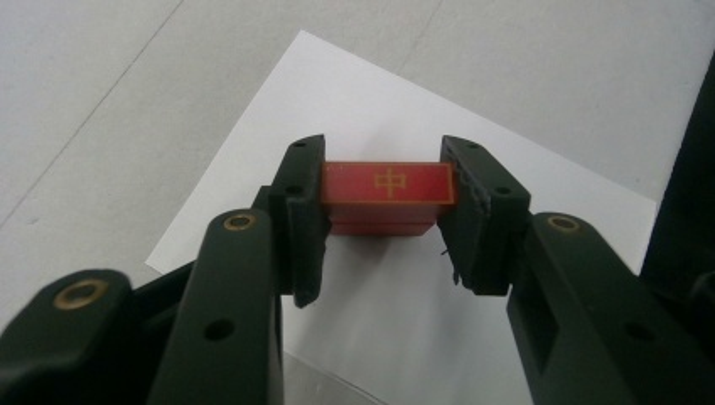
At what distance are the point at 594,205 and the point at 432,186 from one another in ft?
0.267

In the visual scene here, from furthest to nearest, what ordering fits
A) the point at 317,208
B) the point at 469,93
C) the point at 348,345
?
the point at 469,93 → the point at 348,345 → the point at 317,208

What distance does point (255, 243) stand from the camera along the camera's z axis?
2.79 inches

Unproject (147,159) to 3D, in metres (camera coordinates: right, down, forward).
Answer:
(-0.076, -0.016, 0.131)

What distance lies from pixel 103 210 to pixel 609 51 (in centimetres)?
20.3

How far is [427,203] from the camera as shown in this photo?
0.284 feet

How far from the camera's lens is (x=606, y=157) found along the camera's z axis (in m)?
0.137

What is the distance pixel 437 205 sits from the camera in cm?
8.8

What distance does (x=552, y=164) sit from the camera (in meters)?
0.135

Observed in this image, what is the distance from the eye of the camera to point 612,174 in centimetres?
13.5

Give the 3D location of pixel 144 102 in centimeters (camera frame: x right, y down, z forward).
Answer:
(-8.0, -3.8, 13.7)

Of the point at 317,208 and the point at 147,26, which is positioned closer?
the point at 317,208

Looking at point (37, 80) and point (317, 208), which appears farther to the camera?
point (37, 80)

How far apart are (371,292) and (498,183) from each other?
0.059 metres

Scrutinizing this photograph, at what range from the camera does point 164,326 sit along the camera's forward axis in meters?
0.067

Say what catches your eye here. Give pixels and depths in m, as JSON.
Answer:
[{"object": "red stamp", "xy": [387, 194], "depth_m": 0.084}]

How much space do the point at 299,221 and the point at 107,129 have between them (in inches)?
4.00

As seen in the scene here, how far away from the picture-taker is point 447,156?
0.342 feet
